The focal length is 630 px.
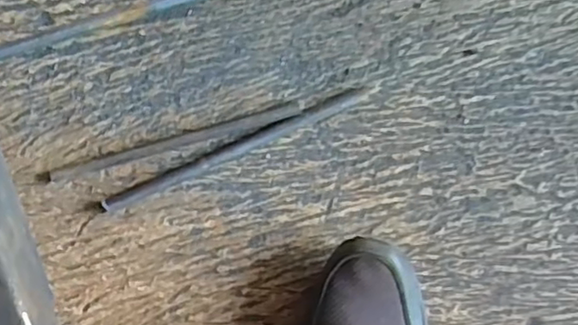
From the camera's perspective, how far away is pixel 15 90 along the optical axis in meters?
0.528

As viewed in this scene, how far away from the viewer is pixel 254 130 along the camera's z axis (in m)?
0.552

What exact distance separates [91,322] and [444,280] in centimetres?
31.1

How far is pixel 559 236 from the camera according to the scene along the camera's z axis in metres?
0.591

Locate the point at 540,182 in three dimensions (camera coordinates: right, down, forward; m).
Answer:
(0.216, 0.018, 0.591)

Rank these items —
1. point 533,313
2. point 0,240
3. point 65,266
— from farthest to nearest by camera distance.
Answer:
point 533,313
point 65,266
point 0,240

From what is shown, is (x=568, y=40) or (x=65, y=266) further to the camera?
(x=568, y=40)

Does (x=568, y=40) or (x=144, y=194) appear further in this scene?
(x=568, y=40)

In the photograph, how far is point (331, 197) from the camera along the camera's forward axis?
0.564 metres

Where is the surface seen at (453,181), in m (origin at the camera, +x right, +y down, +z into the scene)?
(0.141, 0.017, 0.579)

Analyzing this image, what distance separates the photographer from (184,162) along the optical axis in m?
0.546

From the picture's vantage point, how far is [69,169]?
1.726 ft

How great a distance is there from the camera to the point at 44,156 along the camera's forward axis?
1.736ft

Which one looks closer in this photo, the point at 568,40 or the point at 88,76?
the point at 88,76

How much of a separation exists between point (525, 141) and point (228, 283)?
0.287 m

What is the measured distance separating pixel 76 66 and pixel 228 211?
184 millimetres

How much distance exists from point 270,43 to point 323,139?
0.096 meters

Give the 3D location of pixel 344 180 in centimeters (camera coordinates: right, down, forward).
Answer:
(4.7, 1.6, 56.7)

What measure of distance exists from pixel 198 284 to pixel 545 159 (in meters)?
0.322

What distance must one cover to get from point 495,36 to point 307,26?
0.539 feet

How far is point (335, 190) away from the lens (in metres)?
0.565

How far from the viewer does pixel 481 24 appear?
1.931 ft

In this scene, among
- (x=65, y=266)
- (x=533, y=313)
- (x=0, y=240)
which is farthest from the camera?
(x=533, y=313)
